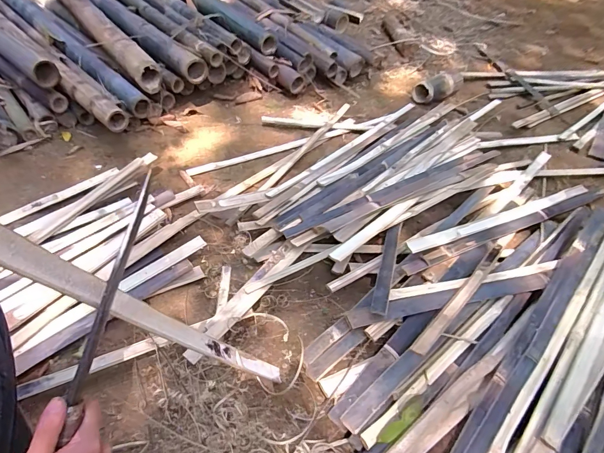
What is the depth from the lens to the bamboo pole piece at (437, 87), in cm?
160.8
